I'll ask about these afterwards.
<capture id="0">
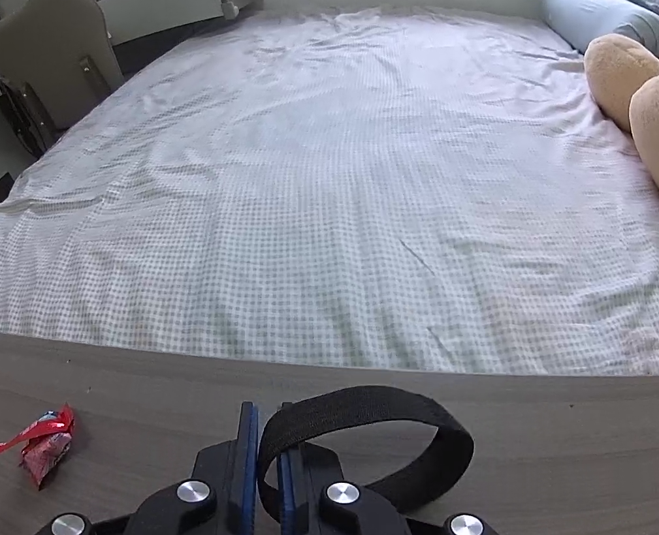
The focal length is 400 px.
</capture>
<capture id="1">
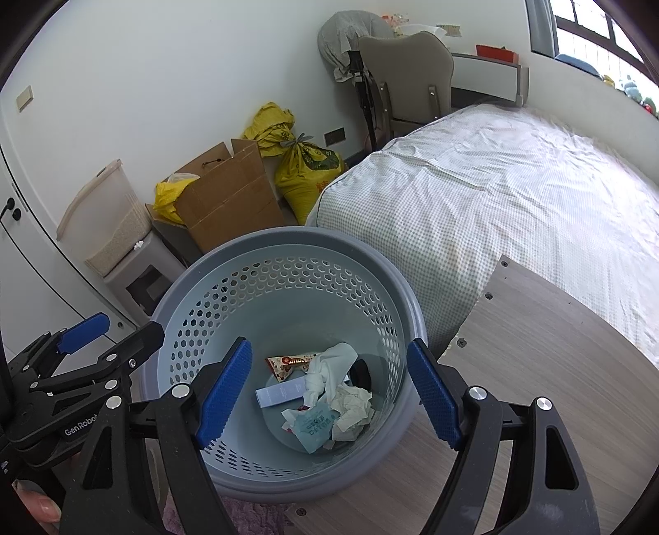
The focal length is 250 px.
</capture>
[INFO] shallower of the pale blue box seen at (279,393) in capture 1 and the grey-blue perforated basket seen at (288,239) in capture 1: the grey-blue perforated basket
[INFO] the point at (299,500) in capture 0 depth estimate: 72 millimetres
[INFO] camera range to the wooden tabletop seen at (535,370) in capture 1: 147 millimetres
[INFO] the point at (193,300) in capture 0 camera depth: 318 millimetres
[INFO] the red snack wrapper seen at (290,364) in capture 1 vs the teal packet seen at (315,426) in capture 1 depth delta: 86 millimetres
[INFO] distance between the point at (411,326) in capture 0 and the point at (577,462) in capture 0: 174 millimetres
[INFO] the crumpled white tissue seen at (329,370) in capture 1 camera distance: 347 millimetres
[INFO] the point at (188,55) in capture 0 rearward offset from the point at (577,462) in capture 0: 800 millimetres
